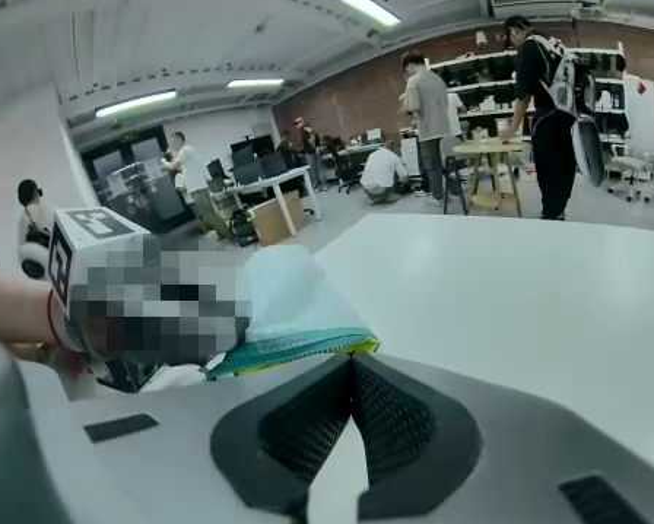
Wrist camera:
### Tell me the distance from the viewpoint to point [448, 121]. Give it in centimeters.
181.0 cm.

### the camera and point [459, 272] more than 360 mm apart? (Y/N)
N.

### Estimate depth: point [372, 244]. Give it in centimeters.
39.0 cm.

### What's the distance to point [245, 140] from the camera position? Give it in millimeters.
5272 mm.

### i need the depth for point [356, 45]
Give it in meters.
3.275 m.

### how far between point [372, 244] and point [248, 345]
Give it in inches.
11.5 in.

